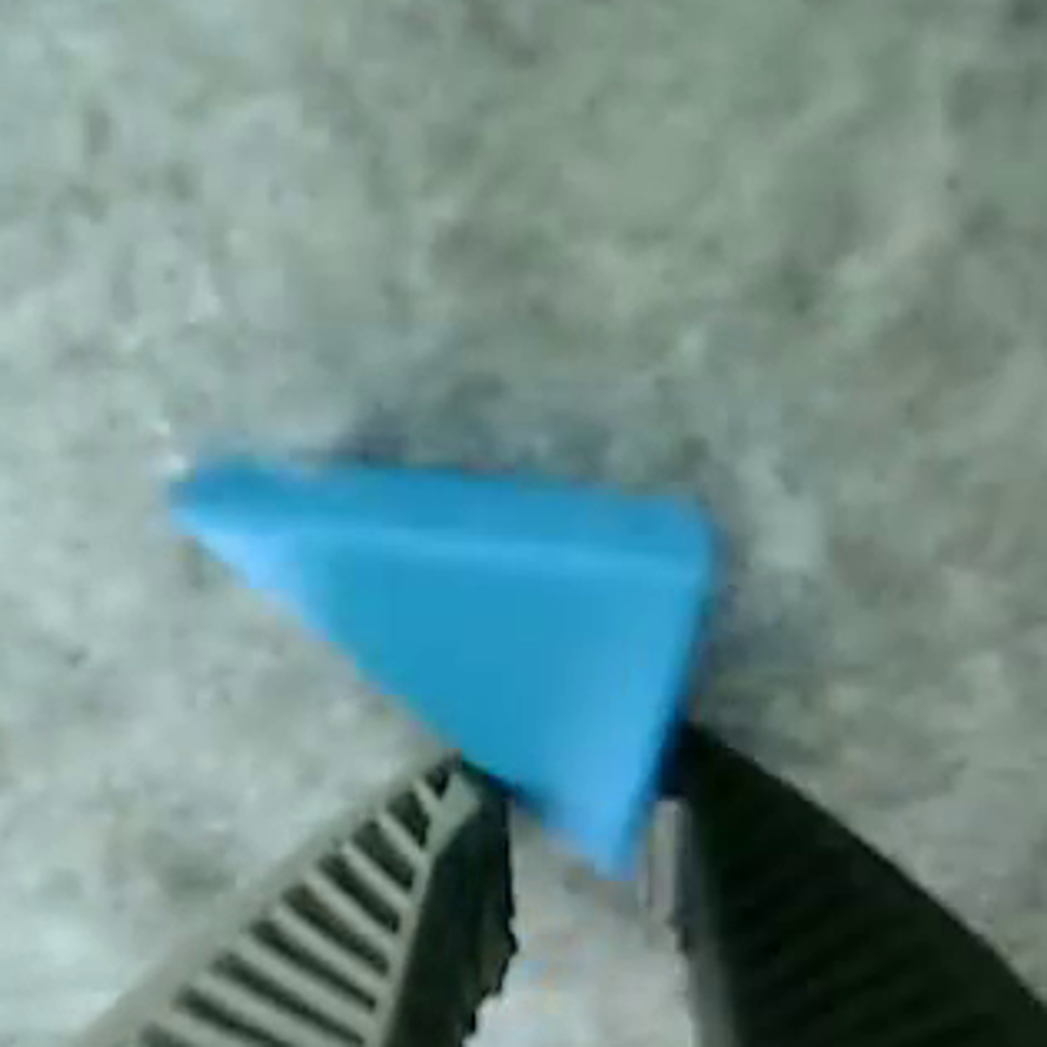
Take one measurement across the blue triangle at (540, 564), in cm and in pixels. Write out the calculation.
True span ≈ 2.1 cm
Endpoints: (417, 712), (607, 485)
Span in the image = √((607 − 417)² + (712 − 485)²) = 296 px
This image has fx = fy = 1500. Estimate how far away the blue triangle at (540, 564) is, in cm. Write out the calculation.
Distance from the camera = focal length × true span ÷ span in the image = 1500 × 2.1 ÷ 296 = 10.6 cm
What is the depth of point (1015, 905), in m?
0.128
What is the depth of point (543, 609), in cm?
9.9
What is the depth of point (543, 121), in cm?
8.5
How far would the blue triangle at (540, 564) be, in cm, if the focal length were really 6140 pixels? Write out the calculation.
Distance from the camera = focal length × true span ÷ span in the image = 6140 × 2.1 ÷ 296 = 43.6 cm
